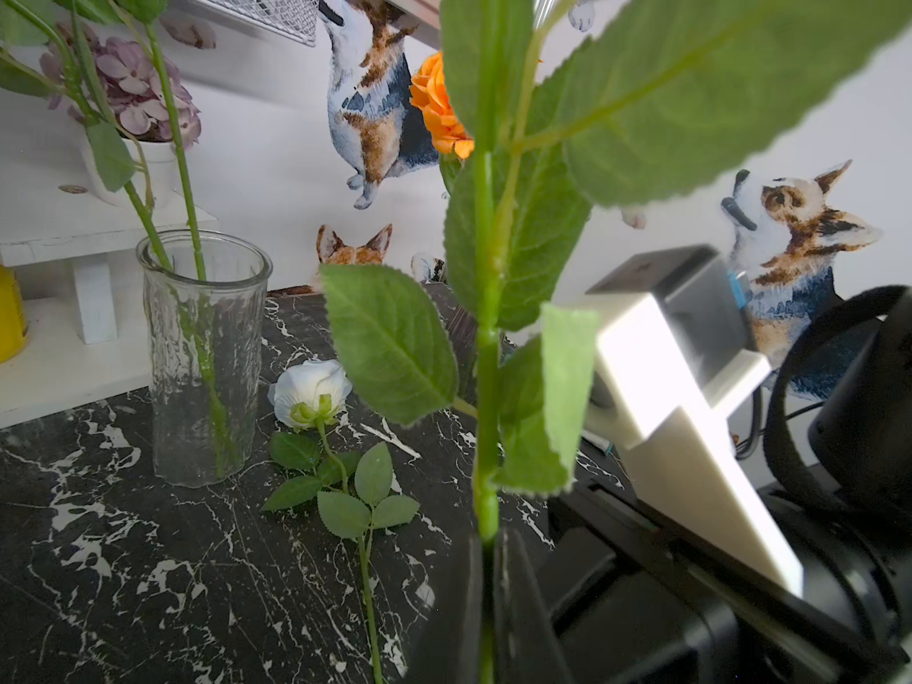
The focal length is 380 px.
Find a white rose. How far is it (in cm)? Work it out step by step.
Position in the image: (310, 390)
Opposite edges: (299, 365), (322, 422)
Size in the image = √((322 − 299)² + (422 − 365)²) = 61 px
Actual size ≈ 6.2 cm
Depth = focal length × actual size / size in the image = 380 × 6.2 / 61 = 38.6 cm
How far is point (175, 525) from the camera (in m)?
0.31
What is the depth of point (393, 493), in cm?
39.9
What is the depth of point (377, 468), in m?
0.38
